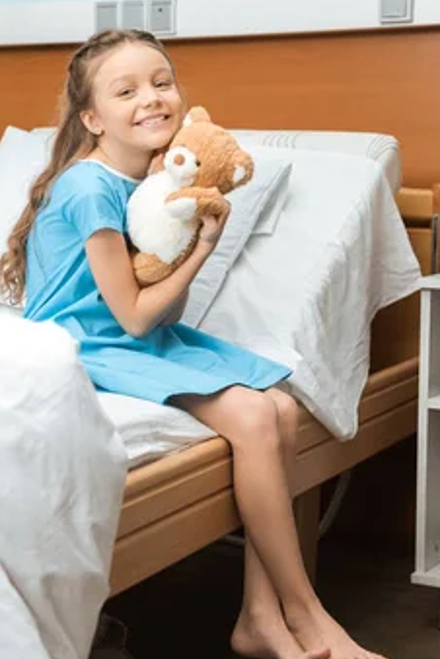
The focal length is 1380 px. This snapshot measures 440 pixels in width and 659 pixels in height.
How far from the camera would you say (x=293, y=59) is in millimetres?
2703

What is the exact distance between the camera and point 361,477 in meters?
2.75

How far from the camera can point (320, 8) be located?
2.63 metres

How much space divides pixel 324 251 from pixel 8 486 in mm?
1076

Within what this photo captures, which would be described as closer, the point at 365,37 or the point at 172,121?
the point at 172,121

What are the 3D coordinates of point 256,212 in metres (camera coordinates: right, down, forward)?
(0.06, -0.20, 2.34)

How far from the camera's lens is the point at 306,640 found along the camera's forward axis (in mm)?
1864

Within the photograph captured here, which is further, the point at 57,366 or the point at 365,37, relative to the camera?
the point at 365,37

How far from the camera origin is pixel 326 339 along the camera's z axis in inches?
87.4

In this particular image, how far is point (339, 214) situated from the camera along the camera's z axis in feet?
7.66

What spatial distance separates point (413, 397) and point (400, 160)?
0.44 metres

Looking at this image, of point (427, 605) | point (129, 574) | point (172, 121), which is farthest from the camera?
point (427, 605)

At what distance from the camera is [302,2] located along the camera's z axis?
2643 millimetres

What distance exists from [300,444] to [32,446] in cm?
79

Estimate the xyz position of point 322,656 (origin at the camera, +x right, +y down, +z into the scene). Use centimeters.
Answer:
(13, 42, 177)

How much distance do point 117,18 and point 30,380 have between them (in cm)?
165

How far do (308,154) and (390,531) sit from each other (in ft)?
2.57

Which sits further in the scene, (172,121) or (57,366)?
(172,121)

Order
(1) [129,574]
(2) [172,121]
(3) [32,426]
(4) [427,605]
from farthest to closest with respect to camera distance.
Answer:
(4) [427,605], (2) [172,121], (1) [129,574], (3) [32,426]

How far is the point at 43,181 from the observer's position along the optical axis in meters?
2.07

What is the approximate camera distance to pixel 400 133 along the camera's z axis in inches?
104

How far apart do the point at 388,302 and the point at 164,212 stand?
68cm

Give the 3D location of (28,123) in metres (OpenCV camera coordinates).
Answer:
(-0.42, -0.46, 3.05)
